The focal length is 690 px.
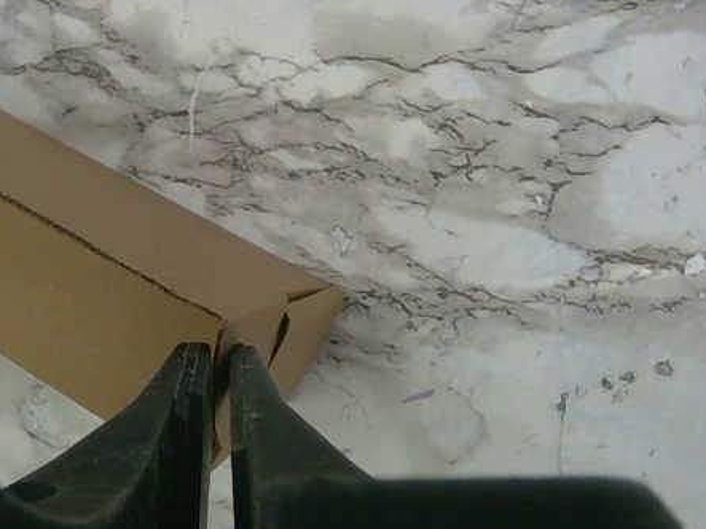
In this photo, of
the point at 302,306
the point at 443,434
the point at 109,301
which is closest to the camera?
the point at 109,301

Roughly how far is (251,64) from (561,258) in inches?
5.48

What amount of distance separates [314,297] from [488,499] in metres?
0.203

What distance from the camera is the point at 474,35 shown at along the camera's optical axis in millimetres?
265

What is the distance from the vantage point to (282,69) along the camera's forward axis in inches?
10.77

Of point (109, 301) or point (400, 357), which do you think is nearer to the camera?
point (109, 301)

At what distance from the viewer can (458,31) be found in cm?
26.6

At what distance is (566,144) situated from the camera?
0.262 m

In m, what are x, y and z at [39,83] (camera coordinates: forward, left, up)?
(0.286, 0.137, 0.079)

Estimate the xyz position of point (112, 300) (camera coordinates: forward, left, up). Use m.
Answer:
(0.179, 0.065, -0.010)

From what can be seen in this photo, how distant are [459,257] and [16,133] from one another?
17.3cm

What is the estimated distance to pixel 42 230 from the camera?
7.09 inches

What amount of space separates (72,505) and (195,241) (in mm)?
173

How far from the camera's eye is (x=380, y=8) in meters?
0.269

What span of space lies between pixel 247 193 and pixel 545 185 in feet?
0.365

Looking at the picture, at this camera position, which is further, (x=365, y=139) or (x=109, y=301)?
(x=365, y=139)

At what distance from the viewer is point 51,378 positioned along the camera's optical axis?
187 mm

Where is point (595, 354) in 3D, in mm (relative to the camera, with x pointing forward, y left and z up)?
(260, -84, -32)

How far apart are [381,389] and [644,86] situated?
0.142m

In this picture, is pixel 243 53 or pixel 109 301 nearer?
pixel 109 301

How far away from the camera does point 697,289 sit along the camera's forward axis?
0.257 metres

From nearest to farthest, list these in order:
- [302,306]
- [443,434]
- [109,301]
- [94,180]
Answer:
[109,301] < [302,306] < [94,180] < [443,434]

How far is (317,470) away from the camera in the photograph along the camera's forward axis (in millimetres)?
80
